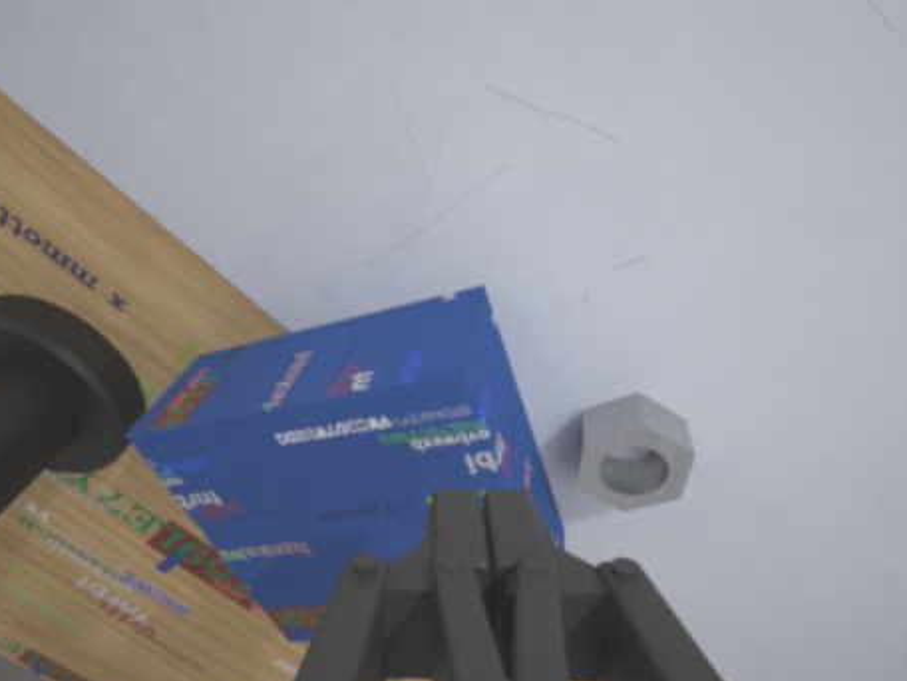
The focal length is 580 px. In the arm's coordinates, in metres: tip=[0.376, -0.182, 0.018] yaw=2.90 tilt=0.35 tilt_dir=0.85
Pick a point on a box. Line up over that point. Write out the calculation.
Box: pixel (341, 445)
Going straight down, the gripper lands at: (511, 314)
Offset right in the picture ≈ -0.049 m
Offset up in the picture ≈ -0.022 m
Picture right, in the arm's axes = (cos(yaw), sin(yaw)) = (cos(2.90), sin(2.90)) = (-0.971, 0.239)
Picture up, in the arm's axes = (-sin(yaw), cos(yaw)) = (-0.239, -0.971)
Move = offset right × picture right + offset up × picture up = -0.049 × (-0.971, 0.239) + (-0.022) × (-0.239, -0.971) = (0.053, 0.010) m
Target = tip + move = (0.376, -0.182) + (0.053, 0.010) = (0.429, -0.172) m
Length of the move = √(0.053² + 0.010²) = 0.054 m
Lined up to begin with (within 0.02 m)? 0.054 ≥ 0.02, so no
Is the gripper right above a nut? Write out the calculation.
Nut: pixel (633, 472)
Going straight down, the gripper lands at: (511, 314)
Offset right in the picture ≈ 0.054 m
Offset up in the picture ≈ -0.062 m
Picture right, in the arm's axes = (cos(yaw), sin(yaw)) = (cos(2.90), sin(2.90)) = (-0.971, 0.239)
Picture up, in the arm's axes = (-sin(yaw), cos(yaw)) = (-0.239, -0.971)
Move = offset right × picture right + offset up × picture up = 0.054 × (-0.971, 0.239) + (-0.062) × (-0.239, -0.971) = (-0.038, 0.073) m
Target = tip + move = (0.376, -0.182) + (-0.038, 0.073) = (0.338, -0.109) m
Length of the move = √((-0.038)² + 0.073²) = 0.082 m
Lined up (within 0.02 m)? 0.082 ≥ 0.02, so no
